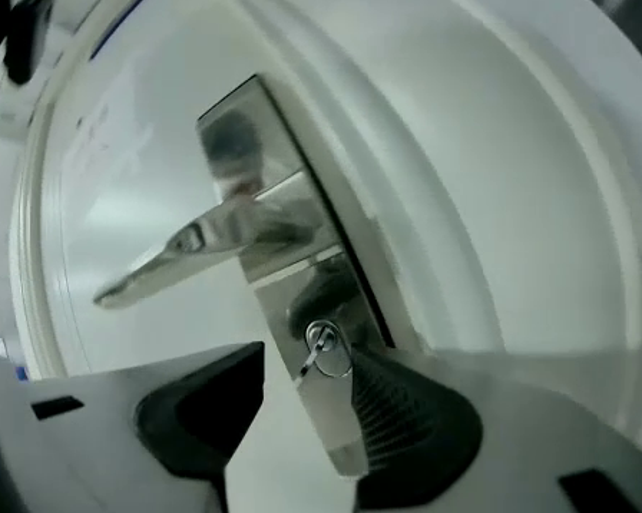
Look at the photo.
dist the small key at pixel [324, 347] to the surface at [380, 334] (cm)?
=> 3.4
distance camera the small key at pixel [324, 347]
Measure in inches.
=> 5.0
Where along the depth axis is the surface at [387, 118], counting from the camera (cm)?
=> 9.5
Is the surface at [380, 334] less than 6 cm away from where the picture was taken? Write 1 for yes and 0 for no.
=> 0
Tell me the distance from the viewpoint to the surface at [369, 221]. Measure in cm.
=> 12.4
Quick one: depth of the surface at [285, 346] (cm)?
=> 13.5
